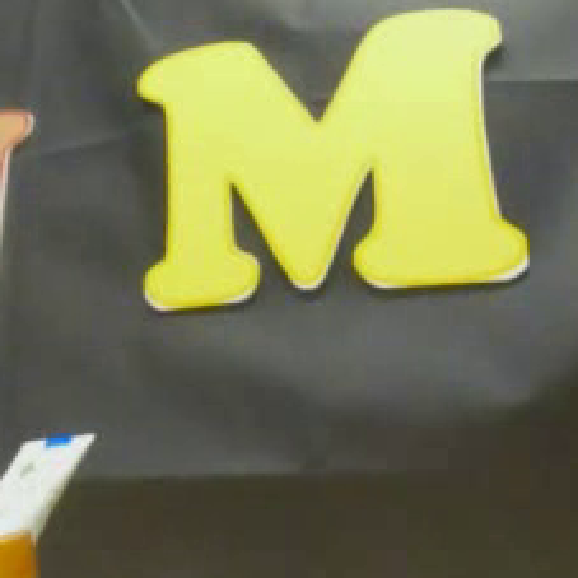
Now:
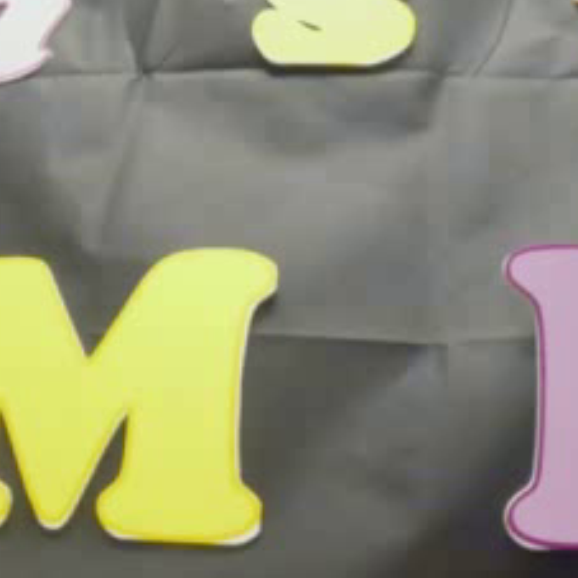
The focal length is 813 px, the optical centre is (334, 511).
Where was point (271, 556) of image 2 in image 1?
[541, 290]
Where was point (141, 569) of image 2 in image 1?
[409, 317]
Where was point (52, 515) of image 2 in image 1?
[306, 276]
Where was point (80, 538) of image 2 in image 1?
[340, 294]
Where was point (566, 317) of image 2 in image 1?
out of view
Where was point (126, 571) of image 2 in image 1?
[393, 322]
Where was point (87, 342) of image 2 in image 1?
[313, 107]
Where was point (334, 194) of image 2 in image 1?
out of view
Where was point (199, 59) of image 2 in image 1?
out of view
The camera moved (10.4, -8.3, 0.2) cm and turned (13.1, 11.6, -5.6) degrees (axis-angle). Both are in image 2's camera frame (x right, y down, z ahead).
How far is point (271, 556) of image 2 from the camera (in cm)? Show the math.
In image 1: (541, 290)
Lens distortion: too large to triangulate
Depth by eye ≈ 67.5 cm
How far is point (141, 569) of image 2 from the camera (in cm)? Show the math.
In image 1: (409, 317)
Lens distortion: too large to triangulate
Depth by eye ≈ 68.3 cm
